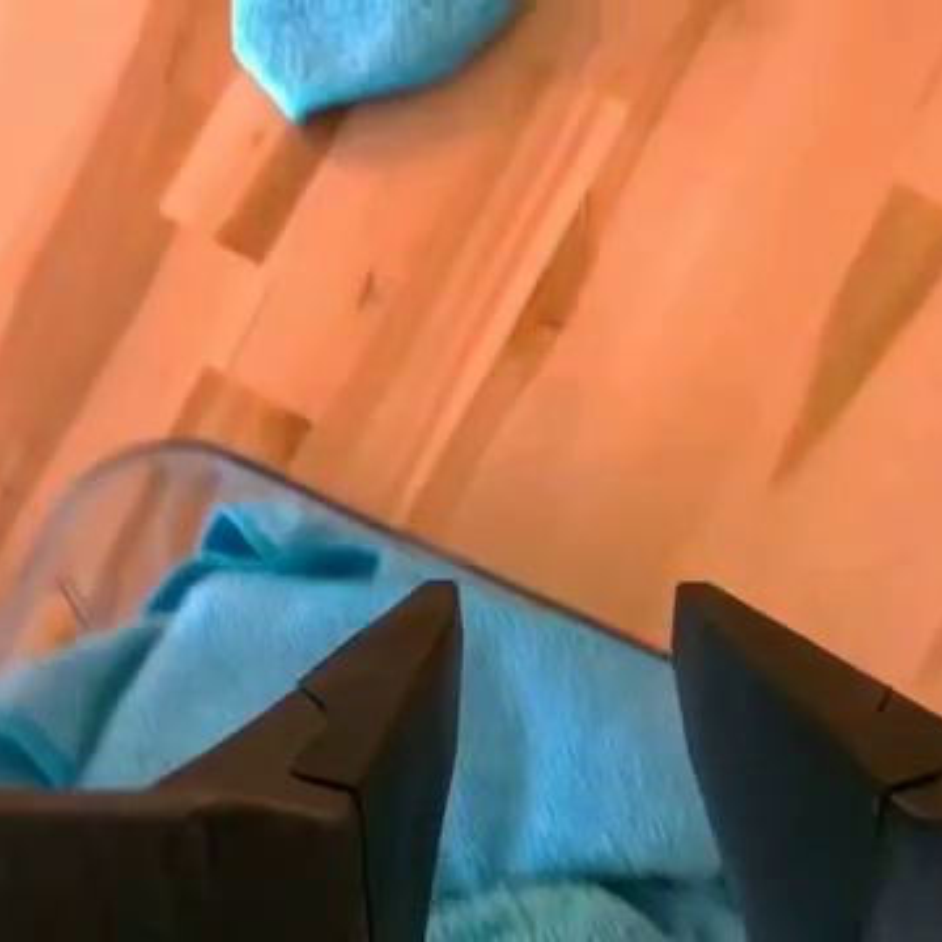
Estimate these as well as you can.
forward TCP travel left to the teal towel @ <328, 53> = 0.23 metres
